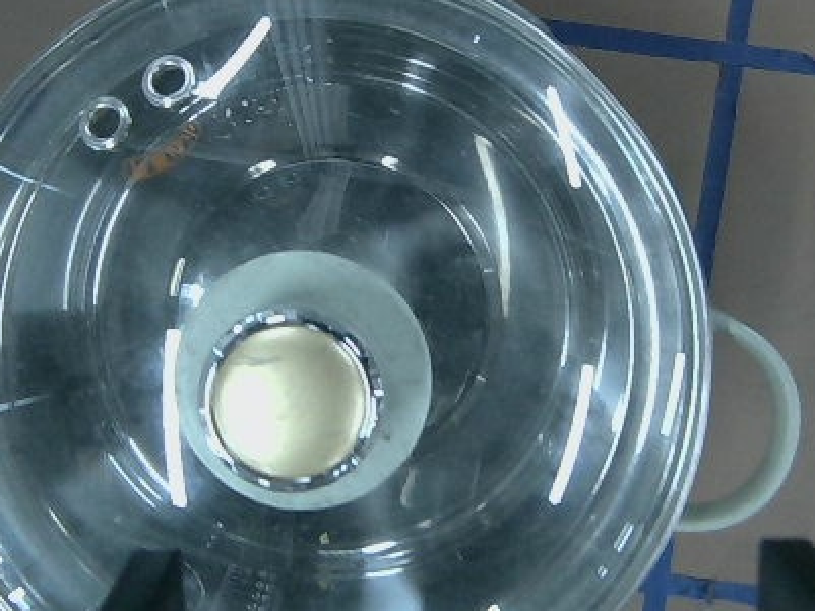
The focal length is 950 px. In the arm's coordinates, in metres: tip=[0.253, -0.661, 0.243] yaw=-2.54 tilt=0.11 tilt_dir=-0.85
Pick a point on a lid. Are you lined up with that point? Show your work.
Lid: at (305, 295)
Where the gripper would land: (432, 356)
Gap right in the picture ≈ -0.034 m
Gap up in the picture ≈ 0.041 m
Picture right, in the arm's axes = (cos(yaw), sin(yaw)) = (cos(-2.54), sin(-2.54)) = (-0.824, -0.566)
Picture up, in the arm's axes = (-sin(yaw), cos(yaw)) = (0.566, -0.824)
Move = gap right × picture right + gap up × picture up = -0.034 × (-0.824, -0.566) + 0.041 × (0.566, -0.824) = (0.051, -0.015) m
Goal = tip + move = (0.253, -0.661) + (0.051, -0.015) = (0.304, -0.676) m
Length of the move = √(0.051² + (-0.015)²) = 0.053 m
Lined up (within 0.02 m)? 0.053 ≥ 0.02, so no
